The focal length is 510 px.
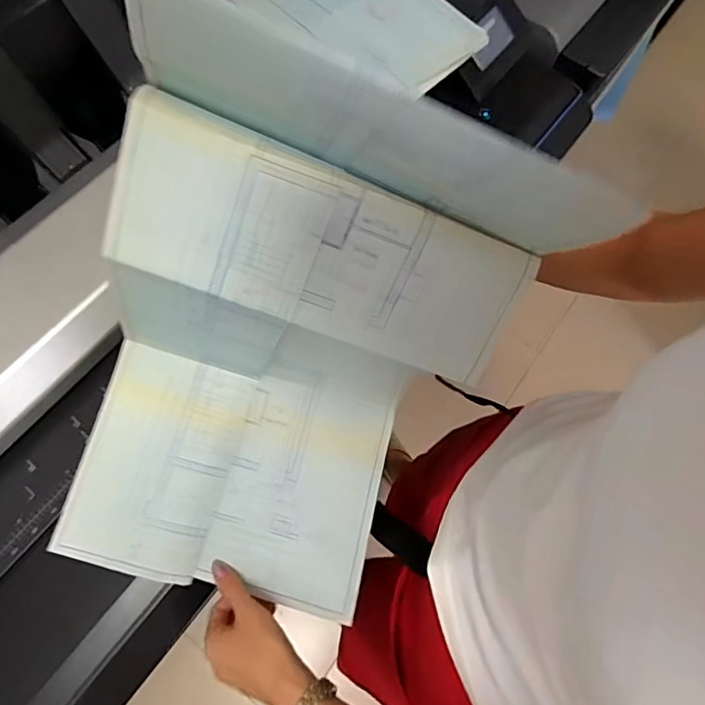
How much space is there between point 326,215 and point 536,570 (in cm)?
26.0

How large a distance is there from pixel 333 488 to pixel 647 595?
0.35 meters

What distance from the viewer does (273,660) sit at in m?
0.44

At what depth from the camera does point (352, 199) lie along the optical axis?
1.119ft

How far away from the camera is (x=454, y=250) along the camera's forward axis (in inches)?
14.33

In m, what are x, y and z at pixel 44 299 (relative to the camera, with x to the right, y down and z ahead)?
(-0.331, -0.058, 0.508)

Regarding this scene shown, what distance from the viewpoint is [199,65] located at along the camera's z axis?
0.27 metres

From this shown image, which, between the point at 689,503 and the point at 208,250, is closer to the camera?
the point at 689,503

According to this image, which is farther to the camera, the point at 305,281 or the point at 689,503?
the point at 305,281

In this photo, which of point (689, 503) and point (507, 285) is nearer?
point (689, 503)

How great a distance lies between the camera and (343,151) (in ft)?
1.05

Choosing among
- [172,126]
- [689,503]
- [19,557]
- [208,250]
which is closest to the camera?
[689,503]

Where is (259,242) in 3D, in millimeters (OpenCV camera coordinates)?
(-67, -78, 346)

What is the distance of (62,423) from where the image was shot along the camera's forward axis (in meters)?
0.54

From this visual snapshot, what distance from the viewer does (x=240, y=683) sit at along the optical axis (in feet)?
1.54

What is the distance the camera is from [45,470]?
52.9 cm

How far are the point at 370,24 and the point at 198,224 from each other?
480 millimetres

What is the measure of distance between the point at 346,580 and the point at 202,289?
341 mm

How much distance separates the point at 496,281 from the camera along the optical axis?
37.5 cm

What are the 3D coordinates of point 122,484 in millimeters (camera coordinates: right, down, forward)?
(-235, 132, 502)

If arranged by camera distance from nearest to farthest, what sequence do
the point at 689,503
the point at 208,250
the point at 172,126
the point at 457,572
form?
1. the point at 689,503
2. the point at 172,126
3. the point at 208,250
4. the point at 457,572

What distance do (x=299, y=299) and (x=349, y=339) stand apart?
0.05 m

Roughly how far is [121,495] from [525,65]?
0.81 meters
